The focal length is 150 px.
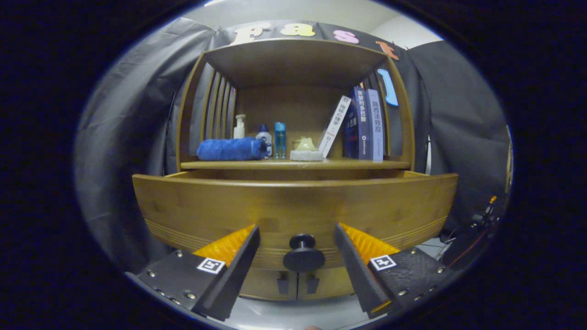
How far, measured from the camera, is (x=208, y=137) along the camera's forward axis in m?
0.389

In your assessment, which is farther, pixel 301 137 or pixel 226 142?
pixel 301 137

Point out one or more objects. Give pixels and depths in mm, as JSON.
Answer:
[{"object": "rolled blue towel", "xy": [232, 149], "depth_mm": 314}, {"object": "pump bottle", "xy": [240, 126], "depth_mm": 509}, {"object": "wooden drawer", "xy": [294, 202], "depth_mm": 148}, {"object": "round dark knob", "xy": [304, 253], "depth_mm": 118}, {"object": "dish", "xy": [306, 145], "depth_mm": 314}, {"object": "countertop", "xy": [294, 164], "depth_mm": 266}]

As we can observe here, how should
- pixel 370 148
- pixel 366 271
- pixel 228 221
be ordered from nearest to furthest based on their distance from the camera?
pixel 366 271, pixel 228 221, pixel 370 148

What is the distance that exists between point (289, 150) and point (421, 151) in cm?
87.1

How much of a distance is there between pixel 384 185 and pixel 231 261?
0.169 meters

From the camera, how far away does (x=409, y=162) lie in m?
0.282

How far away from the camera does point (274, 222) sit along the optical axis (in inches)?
5.92

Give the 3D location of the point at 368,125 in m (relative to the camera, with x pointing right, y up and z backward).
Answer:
(0.213, 0.157, -0.395)

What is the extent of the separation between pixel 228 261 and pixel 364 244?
106 mm

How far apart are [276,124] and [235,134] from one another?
160 millimetres

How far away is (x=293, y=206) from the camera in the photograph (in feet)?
0.489

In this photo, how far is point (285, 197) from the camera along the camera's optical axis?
0.148 meters

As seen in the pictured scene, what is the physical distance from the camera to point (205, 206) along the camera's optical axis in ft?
0.480

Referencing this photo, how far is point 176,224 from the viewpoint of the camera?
0.486 feet

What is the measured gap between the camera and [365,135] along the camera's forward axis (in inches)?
15.76

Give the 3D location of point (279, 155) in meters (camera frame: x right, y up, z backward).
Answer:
(-0.062, 0.066, -0.536)

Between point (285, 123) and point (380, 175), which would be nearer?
point (380, 175)
